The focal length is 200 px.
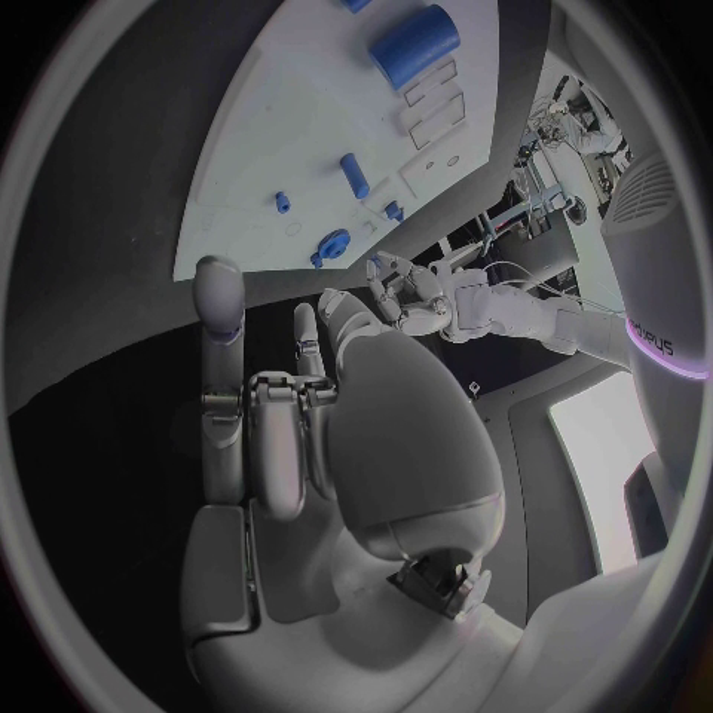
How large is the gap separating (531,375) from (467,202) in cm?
263.3

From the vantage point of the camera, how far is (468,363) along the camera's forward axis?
99.73 inches

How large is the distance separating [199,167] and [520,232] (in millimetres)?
1826

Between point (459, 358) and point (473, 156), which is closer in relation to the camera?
point (473, 156)

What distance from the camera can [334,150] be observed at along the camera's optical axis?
0.149 metres

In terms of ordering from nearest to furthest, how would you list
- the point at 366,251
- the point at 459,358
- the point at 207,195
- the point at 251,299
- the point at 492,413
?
the point at 207,195 < the point at 251,299 < the point at 366,251 < the point at 492,413 < the point at 459,358

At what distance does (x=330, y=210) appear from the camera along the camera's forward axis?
0.247 metres

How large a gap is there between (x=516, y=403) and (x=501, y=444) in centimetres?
59.6

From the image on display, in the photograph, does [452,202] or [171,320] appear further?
[452,202]

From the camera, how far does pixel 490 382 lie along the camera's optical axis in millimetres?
2329

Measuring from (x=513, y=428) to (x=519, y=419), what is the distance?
134 millimetres

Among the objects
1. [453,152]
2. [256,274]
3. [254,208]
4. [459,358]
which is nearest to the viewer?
[254,208]

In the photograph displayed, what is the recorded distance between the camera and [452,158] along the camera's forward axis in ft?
0.741

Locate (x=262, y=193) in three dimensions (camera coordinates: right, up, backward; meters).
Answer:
(-0.083, 0.122, -0.153)

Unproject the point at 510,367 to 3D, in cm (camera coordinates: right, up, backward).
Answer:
(213.3, -12.5, -218.2)

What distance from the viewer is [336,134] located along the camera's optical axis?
0.437 ft

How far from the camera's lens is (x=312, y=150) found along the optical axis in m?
0.138

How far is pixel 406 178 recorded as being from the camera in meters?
0.245

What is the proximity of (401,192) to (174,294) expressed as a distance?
0.367m

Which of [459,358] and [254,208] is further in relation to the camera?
[459,358]

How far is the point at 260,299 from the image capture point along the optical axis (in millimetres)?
397

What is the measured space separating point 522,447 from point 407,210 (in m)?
2.038

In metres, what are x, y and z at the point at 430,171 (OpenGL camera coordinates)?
(0.122, 0.229, -0.246)
